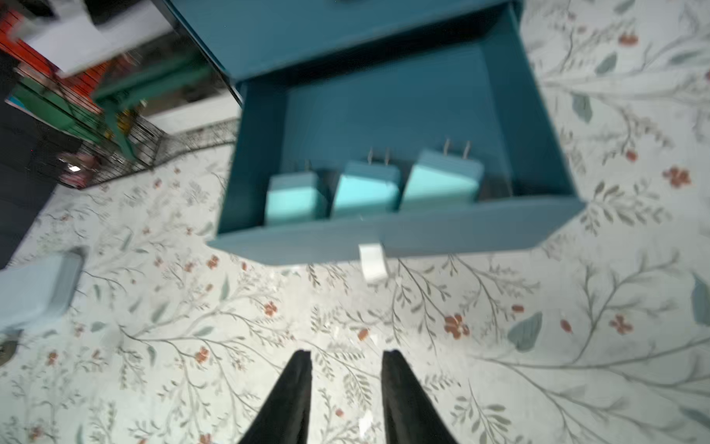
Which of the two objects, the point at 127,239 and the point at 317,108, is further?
the point at 127,239

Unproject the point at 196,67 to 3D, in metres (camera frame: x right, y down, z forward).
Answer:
(-0.191, -0.173, 0.309)

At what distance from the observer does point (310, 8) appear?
146 mm

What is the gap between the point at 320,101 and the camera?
23.5 centimetres

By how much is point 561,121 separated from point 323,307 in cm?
29.1

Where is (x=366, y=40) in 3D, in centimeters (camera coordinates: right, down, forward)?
(0.7, -10.6, 16.1)

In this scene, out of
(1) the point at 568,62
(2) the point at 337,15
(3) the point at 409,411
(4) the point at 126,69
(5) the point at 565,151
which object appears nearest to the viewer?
(3) the point at 409,411

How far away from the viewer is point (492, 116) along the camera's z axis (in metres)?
0.187

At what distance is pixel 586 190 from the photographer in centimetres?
22.9

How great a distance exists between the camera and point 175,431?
26.0 centimetres

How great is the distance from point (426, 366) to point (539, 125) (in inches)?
7.12

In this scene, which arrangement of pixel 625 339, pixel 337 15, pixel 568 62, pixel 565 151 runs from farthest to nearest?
pixel 568 62 > pixel 565 151 > pixel 625 339 > pixel 337 15

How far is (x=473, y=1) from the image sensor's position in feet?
0.460

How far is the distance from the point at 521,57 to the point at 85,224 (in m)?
0.621

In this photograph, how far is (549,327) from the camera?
0.667 ft

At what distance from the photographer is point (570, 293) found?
0.207 metres

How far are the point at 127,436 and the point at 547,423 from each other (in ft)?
1.271

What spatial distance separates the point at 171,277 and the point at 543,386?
400mm

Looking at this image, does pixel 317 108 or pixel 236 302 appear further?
pixel 236 302

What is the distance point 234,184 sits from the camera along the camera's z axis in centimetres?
17.7

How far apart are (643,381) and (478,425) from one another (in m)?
0.111

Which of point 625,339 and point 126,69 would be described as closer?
point 625,339

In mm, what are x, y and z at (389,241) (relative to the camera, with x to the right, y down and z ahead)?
(20, 10, 153)
